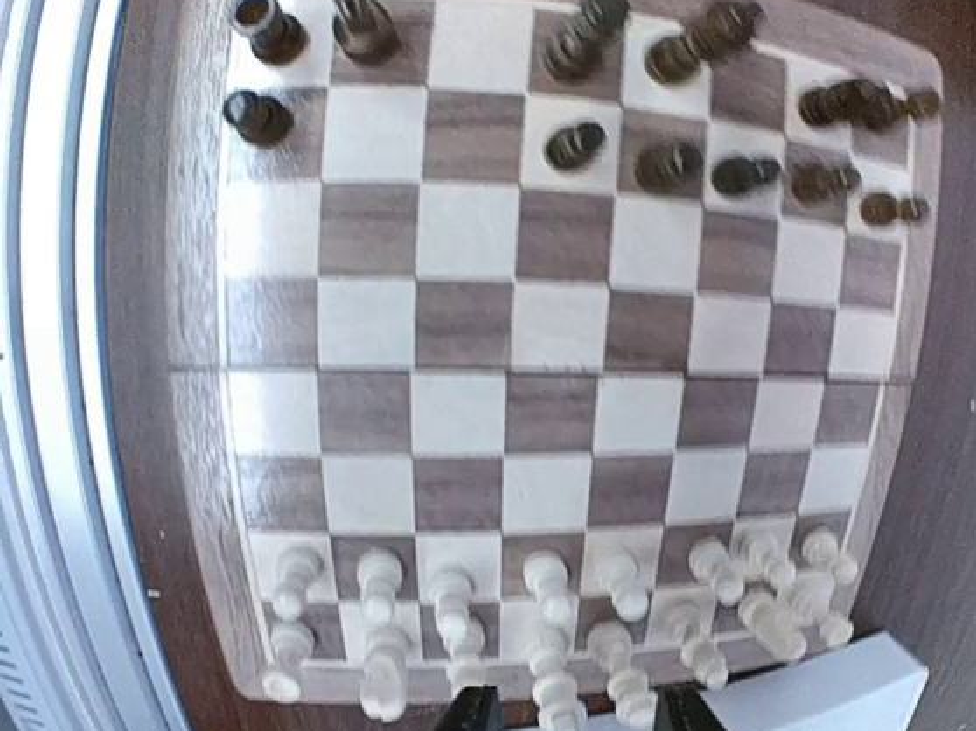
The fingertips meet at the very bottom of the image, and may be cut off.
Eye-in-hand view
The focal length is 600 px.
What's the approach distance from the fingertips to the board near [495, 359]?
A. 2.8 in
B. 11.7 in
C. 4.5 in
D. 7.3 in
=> C
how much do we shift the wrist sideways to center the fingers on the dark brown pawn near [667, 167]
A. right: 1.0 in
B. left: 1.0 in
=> A
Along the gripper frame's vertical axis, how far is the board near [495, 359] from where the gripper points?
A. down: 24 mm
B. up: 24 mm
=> B
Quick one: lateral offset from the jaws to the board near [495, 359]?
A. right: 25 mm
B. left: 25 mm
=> B
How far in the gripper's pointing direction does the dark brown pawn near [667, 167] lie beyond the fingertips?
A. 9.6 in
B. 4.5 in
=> B
